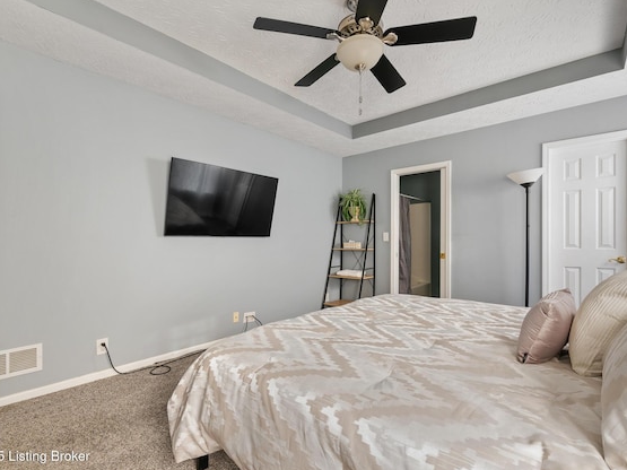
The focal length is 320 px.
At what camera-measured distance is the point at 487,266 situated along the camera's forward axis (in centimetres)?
348

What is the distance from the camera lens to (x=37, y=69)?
7.59 ft

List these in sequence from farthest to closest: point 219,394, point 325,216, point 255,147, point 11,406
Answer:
1. point 325,216
2. point 255,147
3. point 11,406
4. point 219,394

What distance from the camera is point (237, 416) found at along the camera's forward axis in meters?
1.25

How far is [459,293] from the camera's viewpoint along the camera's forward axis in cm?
366

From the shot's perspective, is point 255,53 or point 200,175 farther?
point 200,175

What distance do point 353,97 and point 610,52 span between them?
2.06 m

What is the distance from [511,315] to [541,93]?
6.70ft

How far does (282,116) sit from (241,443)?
2912 millimetres

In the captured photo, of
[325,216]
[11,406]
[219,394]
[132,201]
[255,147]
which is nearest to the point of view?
[219,394]

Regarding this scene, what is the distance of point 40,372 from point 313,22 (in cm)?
311

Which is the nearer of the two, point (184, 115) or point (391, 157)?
point (184, 115)

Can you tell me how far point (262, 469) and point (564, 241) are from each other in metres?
3.37

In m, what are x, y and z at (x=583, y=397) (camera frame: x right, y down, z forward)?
(0.83, 0.50, 0.94)

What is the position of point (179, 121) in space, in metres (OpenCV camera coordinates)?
(-1.26, -1.07, 3.04)

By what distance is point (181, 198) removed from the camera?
2.98 m

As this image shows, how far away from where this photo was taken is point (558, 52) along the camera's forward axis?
2.41 m

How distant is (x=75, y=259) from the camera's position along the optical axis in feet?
8.10

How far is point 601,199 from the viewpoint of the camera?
286cm

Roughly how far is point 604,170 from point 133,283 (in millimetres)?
4356

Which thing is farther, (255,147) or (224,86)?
(255,147)

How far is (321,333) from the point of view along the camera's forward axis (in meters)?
1.69

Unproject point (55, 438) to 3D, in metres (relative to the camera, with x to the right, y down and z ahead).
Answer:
(-1.41, 1.12, 1.79)
